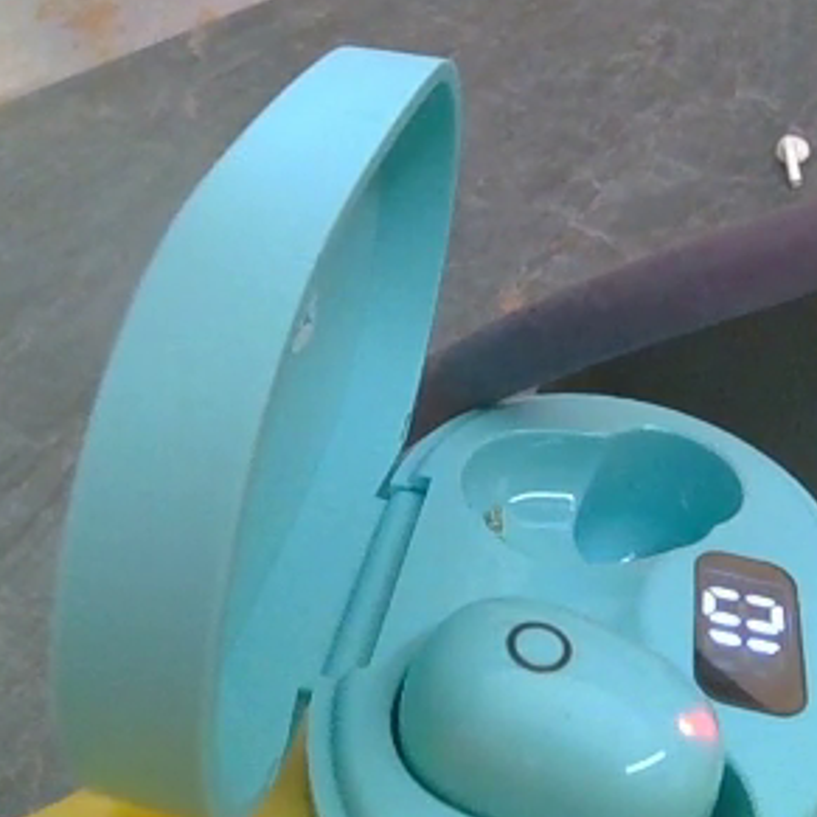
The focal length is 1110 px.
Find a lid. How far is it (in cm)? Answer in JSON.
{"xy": [242, 439], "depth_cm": 5.4}
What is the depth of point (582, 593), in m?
0.084
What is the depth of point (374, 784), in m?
0.066
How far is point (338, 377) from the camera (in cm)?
9.2
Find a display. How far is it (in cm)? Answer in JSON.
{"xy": [748, 641], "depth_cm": 8.1}
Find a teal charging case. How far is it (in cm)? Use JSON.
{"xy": [262, 560], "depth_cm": 7.8}
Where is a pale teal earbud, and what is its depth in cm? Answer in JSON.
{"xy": [543, 725], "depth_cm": 6.5}
